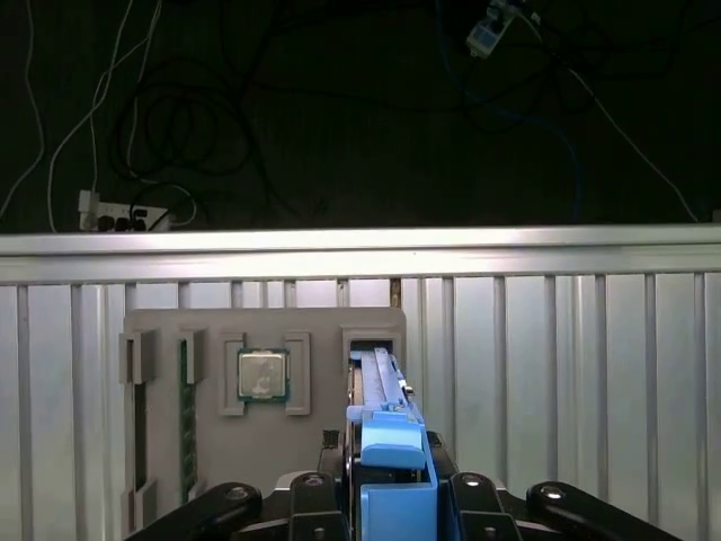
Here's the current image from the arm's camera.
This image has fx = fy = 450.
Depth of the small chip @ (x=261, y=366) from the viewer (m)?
around 0.315 m

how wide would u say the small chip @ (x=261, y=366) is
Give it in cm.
around 3.4 cm

